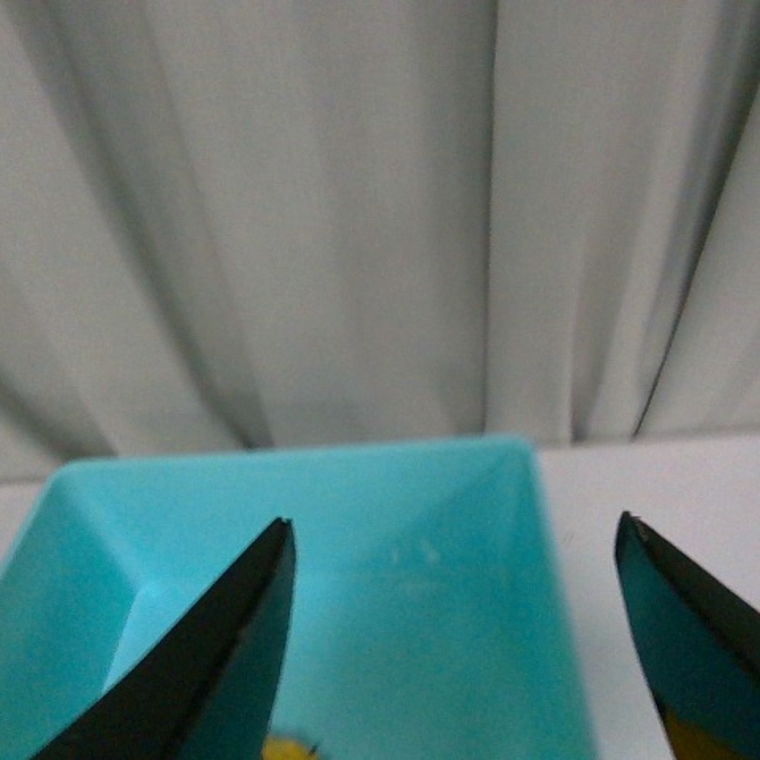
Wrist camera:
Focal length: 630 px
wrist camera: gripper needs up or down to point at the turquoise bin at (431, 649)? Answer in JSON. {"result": "down"}
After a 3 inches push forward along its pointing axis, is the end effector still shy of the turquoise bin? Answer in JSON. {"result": true}
